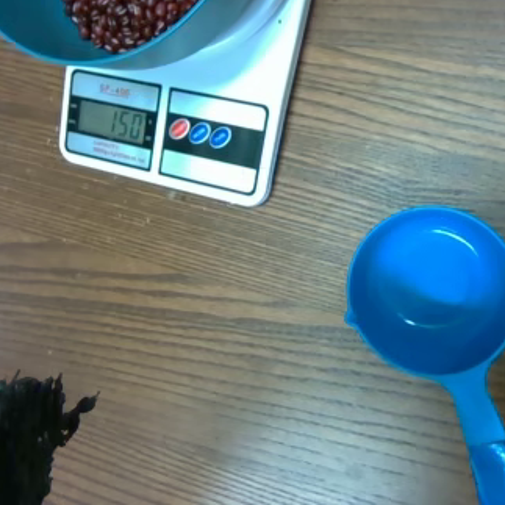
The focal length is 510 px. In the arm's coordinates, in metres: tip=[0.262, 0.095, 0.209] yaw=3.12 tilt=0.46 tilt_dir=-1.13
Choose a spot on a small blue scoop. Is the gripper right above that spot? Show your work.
Small blue scoop: at (435, 280)
Spot straight below the gripper: (386, 277)
Offset right in the picture ≈ 0.027 m
Offset up in the picture ≈ -0.002 m
Picture right, in the arm's axes = (cos(yaw), sin(yaw)) = (cos(3.12), sin(3.12)) = (-1.000, 0.022)
Picture up, in the arm's axes = (-sin(yaw), cos(yaw)) = (-0.022, -1.000)
Move = offset right × picture right + offset up × picture up = 0.027 × (-1.000, 0.022) + (-0.002) × (-0.022, -1.000) = (-0.027, 0.003) m
New position = tip + move = (0.262, 0.095) + (-0.027, 0.003) = (0.235, 0.098) m
Length of the move = √((-0.027)² + 0.003²) = 0.027 m
Lined up (within 0.02 m)? 0.027 ≥ 0.02, so no
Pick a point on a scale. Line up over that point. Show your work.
Scale: at (175, 124)
Spot straight below the gripper: (386, 277)
Offset right in the picture ≈ -0.135 m
Offset up in the picture ≈ 0.091 m
Picture right, in the arm's axes = (cos(yaw), sin(yaw)) = (cos(3.12), sin(3.12)) = (-1.000, 0.022)
Picture up, in the arm's axes = (-sin(yaw), cos(yaw)) = (-0.022, -1.000)
Move = offset right × picture right + offset up × picture up = -0.135 × (-1.000, 0.022) + 0.091 × (-0.022, -1.000) = (0.133, -0.094) m
New position = tip + move = (0.262, 0.095) + (0.133, -0.094) = (0.395, 0.001) m
Length of the move = √(0.133² + (-0.094)²) = 0.163 m
Already lined up (within 0.02 m)? 0.163 ≥ 0.02, so no
